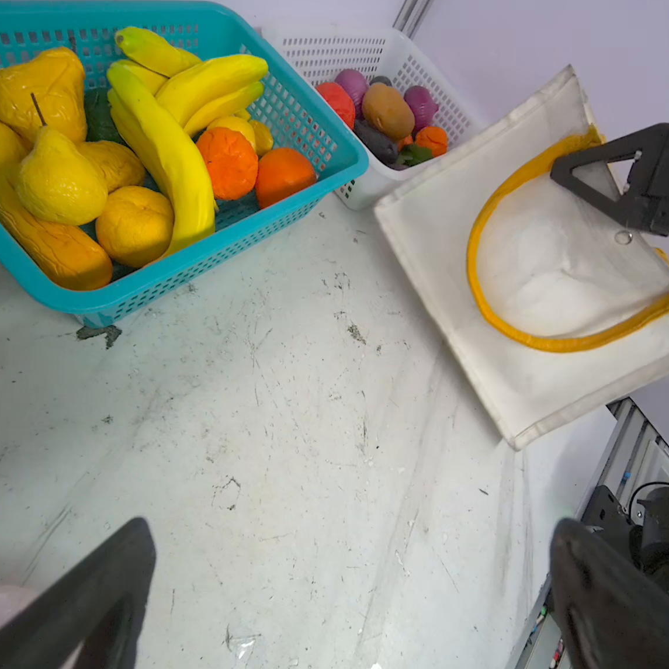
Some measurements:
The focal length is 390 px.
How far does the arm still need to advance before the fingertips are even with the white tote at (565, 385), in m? Close to 0.278 metres.
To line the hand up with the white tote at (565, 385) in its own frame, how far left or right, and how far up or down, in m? You'd move 0.225 metres right and 0.158 metres down.
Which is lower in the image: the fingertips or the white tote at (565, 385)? The fingertips are lower in the image.
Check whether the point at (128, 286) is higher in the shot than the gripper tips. Yes.
